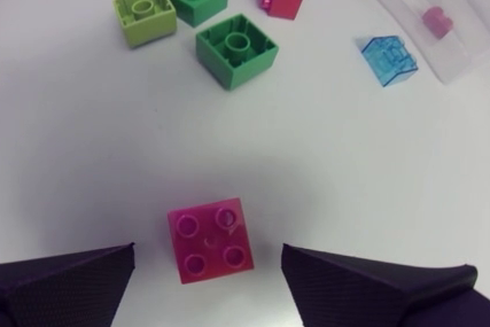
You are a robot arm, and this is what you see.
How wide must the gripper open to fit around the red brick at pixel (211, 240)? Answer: 32 mm.
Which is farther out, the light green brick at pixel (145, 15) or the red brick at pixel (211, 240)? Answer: The light green brick.
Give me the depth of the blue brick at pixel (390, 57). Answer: 130 mm.
